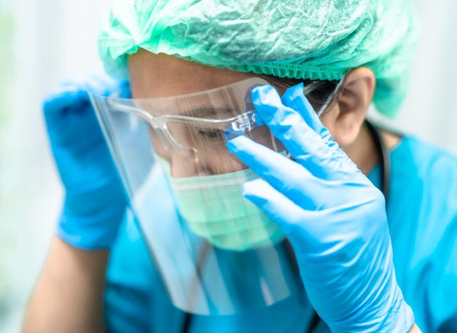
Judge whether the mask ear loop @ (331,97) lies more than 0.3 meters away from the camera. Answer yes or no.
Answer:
yes
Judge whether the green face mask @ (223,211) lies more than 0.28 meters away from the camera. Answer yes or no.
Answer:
yes
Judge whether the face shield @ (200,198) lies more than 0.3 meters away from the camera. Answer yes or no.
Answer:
yes
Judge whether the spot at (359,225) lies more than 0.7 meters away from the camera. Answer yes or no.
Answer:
no
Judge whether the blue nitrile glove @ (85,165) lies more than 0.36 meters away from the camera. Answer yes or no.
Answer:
yes
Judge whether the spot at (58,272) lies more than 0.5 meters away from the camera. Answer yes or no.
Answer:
yes
